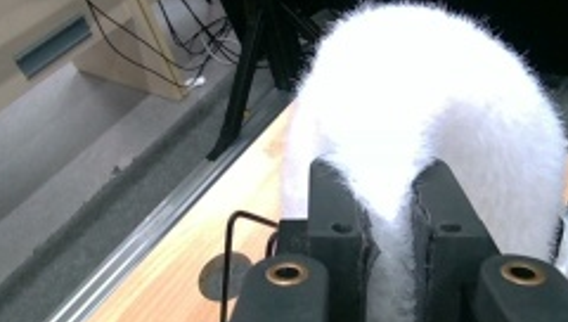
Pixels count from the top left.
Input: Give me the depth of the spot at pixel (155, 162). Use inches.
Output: 59.8 in.
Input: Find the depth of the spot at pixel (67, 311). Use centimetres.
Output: 120.6 cm.
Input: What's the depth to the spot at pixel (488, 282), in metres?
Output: 0.066 m.
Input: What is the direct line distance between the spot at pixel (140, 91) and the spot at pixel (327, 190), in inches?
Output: 70.4 in.
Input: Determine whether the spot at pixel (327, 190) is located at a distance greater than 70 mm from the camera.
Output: Yes.
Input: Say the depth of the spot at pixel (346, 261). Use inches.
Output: 3.1 in.
